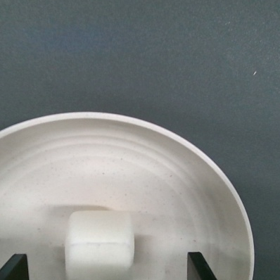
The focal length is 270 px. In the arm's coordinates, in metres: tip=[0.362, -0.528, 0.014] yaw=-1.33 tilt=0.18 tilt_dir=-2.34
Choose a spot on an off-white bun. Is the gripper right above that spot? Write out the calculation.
Off-white bun: pixel (99, 242)
Going straight down, the gripper lands at: (108, 270)
Error right in the image ≈ -0.004 m
Error up in the image ≈ 0.028 m
Image right, in the arm's axes = (cos(yaw), sin(yaw)) = (cos(-1.33), sin(-1.33)) = (0.238, -0.971)
Image up, in the arm's axes = (-sin(yaw), cos(yaw)) = (0.971, 0.238)
Move = error right × image right + error up × image up = -0.004 × (0.238, -0.971) + 0.028 × (0.971, 0.238) = (0.026, 0.011) m
Target = tip + move = (0.362, -0.528) + (0.026, 0.011) = (0.388, -0.517) m
Distance to move = √(0.026² + 0.011²) = 0.028 m
Lined up (within 0.02 m)? 0.028 ≥ 0.02, so no
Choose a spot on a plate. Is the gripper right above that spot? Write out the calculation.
Plate: pixel (180, 178)
Going straight down, the gripper lands at: (108, 270)
Error right in the image ≈ 0.047 m
Error up in the image ≈ 0.051 m
Image right, in the arm's axes = (cos(yaw), sin(yaw)) = (cos(-1.33), sin(-1.33)) = (0.238, -0.971)
Image up, in the arm's axes = (-sin(yaw), cos(yaw)) = (0.971, 0.238)
Move = error right × image right + error up × image up = 0.047 × (0.238, -0.971) + 0.051 × (0.971, 0.238) = (0.061, -0.033) m
Target = tip + move = (0.362, -0.528) + (0.061, -0.033) = (0.423, -0.561) m
Distance to move = √(0.061² + (-0.033)²) = 0.069 m
Lined up (within 0.02 m)? 0.069 ≥ 0.02, so no
